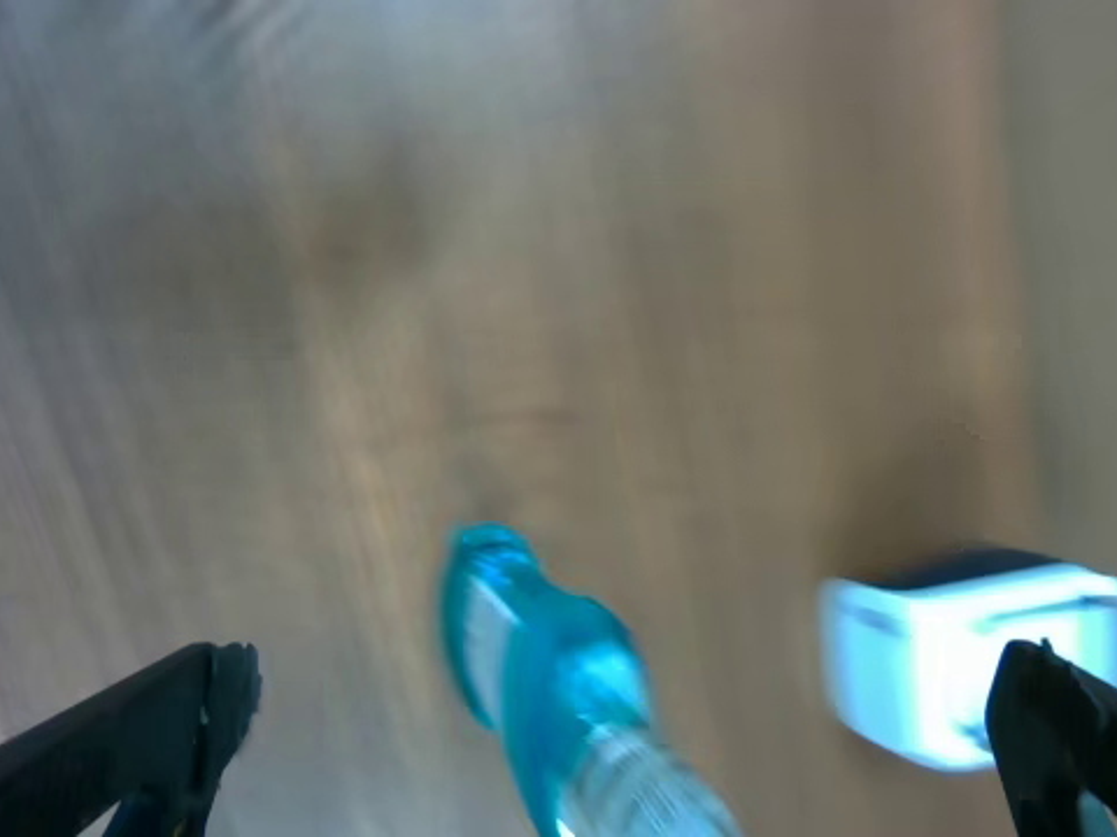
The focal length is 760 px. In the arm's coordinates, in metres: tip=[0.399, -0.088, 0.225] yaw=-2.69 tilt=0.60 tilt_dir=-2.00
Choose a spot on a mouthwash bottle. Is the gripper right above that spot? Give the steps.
Mouthwash bottle: at (548, 666)
Spot straight below the gripper: (338, 457)
Error right in the image ≈ 0.043 m
Error up in the image ≈ -0.052 m
Image right, in the arm's axes = (cos(yaw), sin(yaw)) = (cos(-2.69), sin(-2.69)) = (-0.900, -0.436)
Image up, in the arm's axes = (-sin(yaw), cos(yaw)) = (0.436, -0.900)
Move = error right × image right + error up × image up = 0.043 × (-0.900, -0.436) + (-0.052) × (0.436, -0.900) = (-0.061, 0.028) m
Goal = tip + move = (0.399, -0.088) + (-0.061, 0.028) = (0.338, -0.060) m
Distance to move = √((-0.061)² + 0.028²) = 0.067 m
Lined up (within 0.02 m)? 0.067 ≥ 0.02, so no
